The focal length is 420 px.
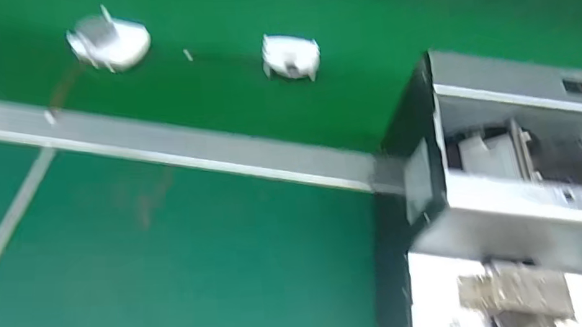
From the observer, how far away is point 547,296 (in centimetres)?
24.7

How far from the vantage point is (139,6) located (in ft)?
5.961

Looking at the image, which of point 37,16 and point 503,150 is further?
point 37,16

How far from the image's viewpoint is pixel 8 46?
4.432 feet

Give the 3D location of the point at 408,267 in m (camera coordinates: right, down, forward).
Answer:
(0.075, 0.066, 0.270)

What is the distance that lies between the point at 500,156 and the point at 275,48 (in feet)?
0.899

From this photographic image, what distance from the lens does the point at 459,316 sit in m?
0.261

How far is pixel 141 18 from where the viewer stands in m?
1.821

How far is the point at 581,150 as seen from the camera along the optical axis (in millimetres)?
290

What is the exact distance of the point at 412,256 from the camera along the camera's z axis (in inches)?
10.76

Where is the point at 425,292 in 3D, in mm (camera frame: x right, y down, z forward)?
(84, 80, 264)

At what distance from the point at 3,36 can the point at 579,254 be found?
5.244 ft

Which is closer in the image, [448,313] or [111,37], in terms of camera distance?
[448,313]

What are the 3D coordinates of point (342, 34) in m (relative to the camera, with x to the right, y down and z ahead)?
(0.114, -0.286, 0.936)

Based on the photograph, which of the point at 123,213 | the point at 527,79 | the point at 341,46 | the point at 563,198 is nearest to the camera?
the point at 563,198

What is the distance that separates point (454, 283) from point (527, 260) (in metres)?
0.053

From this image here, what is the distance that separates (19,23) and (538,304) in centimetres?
165.0

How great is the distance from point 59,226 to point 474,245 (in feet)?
1.049

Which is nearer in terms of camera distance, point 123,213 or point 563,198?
point 563,198

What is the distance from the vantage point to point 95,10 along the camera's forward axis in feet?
5.629

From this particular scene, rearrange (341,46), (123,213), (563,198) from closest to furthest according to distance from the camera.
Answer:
1. (563,198)
2. (123,213)
3. (341,46)

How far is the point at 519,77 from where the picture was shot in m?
0.286

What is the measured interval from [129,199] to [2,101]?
49.96 inches
